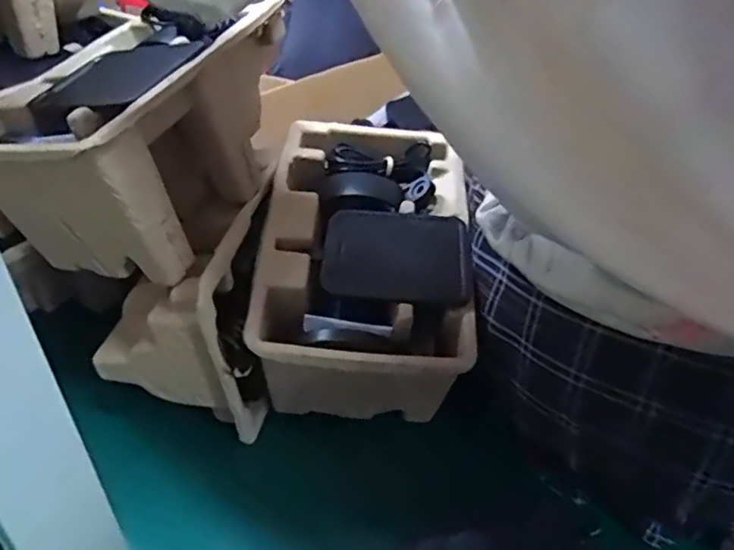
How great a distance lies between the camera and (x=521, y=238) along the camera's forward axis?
0.342 meters

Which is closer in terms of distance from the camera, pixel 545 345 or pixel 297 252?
pixel 545 345

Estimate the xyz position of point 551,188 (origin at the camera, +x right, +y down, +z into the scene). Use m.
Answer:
(0.066, -0.031, 0.214)

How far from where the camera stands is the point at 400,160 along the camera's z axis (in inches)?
19.73

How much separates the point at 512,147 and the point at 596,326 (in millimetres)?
148

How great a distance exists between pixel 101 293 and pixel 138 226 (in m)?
0.225

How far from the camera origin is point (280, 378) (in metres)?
0.402

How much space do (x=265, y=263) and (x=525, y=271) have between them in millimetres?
172

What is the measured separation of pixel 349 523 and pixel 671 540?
0.671ft

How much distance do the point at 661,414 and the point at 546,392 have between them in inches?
2.64

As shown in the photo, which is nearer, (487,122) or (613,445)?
(487,122)

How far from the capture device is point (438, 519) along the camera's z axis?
38.0 cm

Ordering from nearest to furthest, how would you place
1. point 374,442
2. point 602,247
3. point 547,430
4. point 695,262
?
point 695,262 < point 602,247 < point 547,430 < point 374,442

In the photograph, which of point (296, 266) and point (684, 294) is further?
point (296, 266)

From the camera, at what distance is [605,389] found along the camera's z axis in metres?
0.322

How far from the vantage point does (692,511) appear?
346 mm

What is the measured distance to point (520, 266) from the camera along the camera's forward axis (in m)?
0.333

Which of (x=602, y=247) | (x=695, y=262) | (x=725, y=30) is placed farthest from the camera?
(x=602, y=247)

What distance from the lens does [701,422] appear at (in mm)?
297

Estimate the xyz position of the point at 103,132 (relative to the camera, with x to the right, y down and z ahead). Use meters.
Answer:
(-0.135, -0.073, 0.308)

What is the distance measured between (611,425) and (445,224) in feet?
0.594

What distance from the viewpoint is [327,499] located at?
0.425 meters

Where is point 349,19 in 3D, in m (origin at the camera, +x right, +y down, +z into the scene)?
(-0.027, -0.401, 0.940)
